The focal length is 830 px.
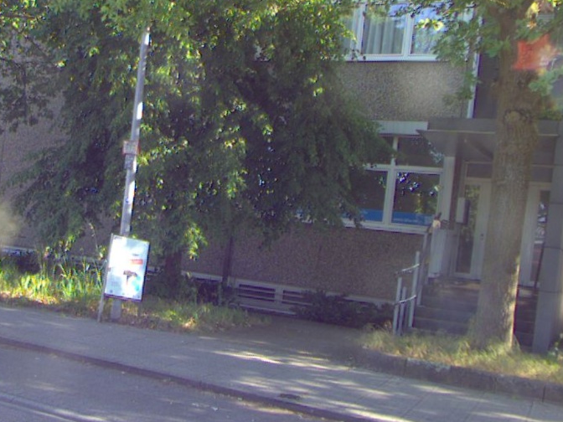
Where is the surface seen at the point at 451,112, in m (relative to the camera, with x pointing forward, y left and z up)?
(19.65, -3.59, 2.08)

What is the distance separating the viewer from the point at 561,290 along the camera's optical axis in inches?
722

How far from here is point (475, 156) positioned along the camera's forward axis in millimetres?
19363

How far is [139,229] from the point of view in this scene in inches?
546

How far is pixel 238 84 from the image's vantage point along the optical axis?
1616 cm

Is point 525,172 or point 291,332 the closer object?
point 525,172

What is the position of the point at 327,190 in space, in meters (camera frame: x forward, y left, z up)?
(15.65, -0.76, 0.36)

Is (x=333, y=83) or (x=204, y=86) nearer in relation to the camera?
(x=204, y=86)

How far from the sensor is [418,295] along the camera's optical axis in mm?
16413

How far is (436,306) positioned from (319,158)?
3825 mm

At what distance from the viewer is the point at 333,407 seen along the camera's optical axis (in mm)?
8388

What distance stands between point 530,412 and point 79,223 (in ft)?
24.3

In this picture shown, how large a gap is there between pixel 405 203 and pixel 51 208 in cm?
1141

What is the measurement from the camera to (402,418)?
8394mm

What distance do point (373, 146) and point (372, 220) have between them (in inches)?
141

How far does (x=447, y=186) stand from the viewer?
773 inches

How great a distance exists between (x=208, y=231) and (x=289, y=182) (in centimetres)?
194

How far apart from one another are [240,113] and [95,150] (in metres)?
3.04

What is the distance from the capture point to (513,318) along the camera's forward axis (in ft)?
37.2

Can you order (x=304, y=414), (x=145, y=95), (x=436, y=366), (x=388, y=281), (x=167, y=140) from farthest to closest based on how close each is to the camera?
(x=388, y=281)
(x=167, y=140)
(x=145, y=95)
(x=436, y=366)
(x=304, y=414)

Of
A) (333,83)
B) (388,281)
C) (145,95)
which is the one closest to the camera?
(145,95)

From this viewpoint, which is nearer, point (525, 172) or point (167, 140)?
point (525, 172)

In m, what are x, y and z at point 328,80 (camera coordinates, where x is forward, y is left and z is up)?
(15.20, -0.77, 2.20)
